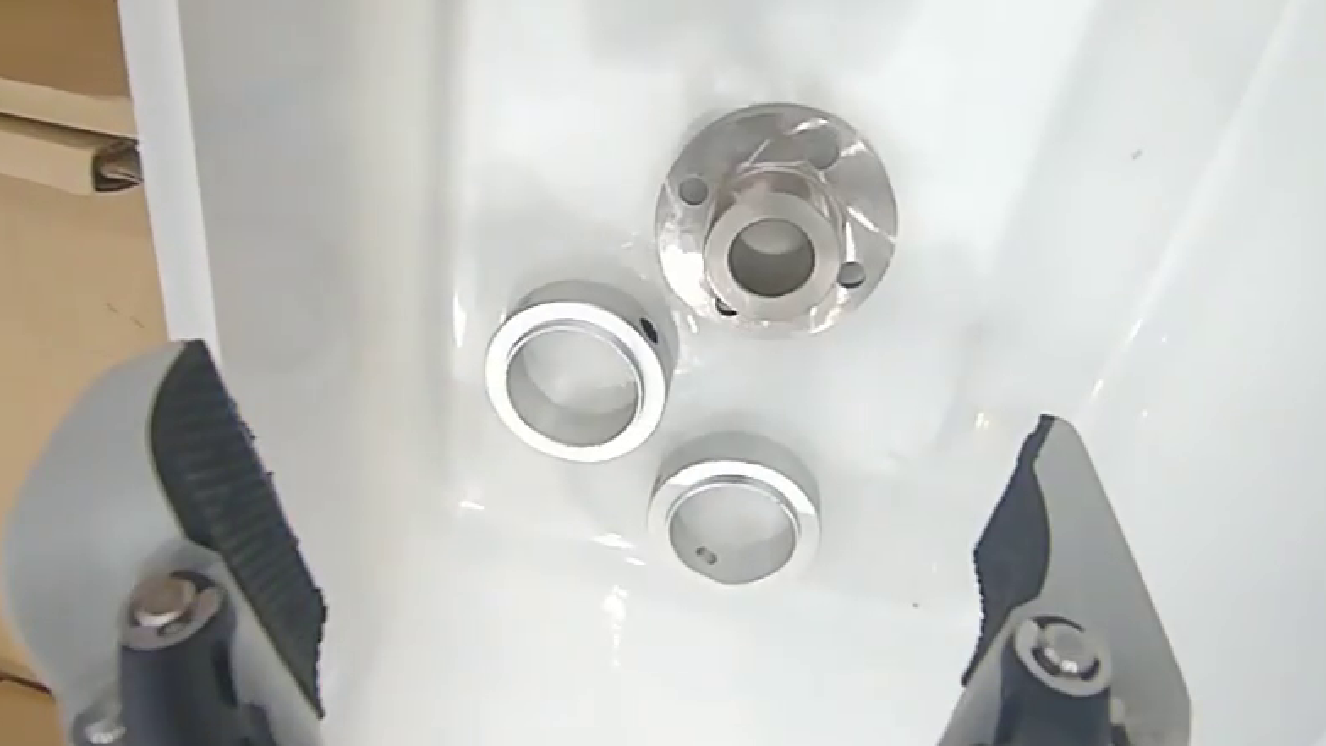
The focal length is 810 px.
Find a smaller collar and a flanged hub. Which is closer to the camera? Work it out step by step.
Smaller collar: pixel (736, 510), depth ~ 23.6 cm
Flanged hub: pixel (778, 241), depth ~ 18.2 cm
Comparison: 18.2 < 23.6
Answer: flanged hub
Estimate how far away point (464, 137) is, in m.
0.200
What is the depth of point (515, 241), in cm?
21.2
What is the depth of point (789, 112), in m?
0.182
